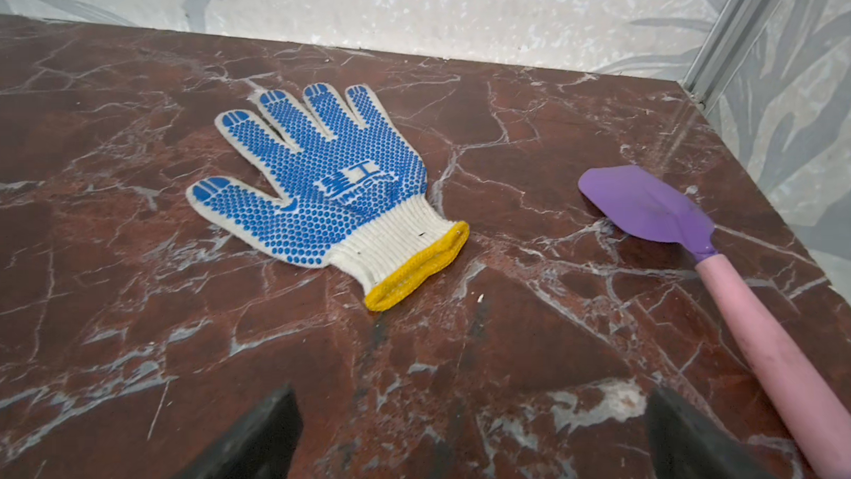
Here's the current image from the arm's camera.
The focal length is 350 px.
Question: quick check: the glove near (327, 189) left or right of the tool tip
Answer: The glove near (327, 189)? left.

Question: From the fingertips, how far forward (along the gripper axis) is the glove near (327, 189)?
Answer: Around 6.3 in forward.

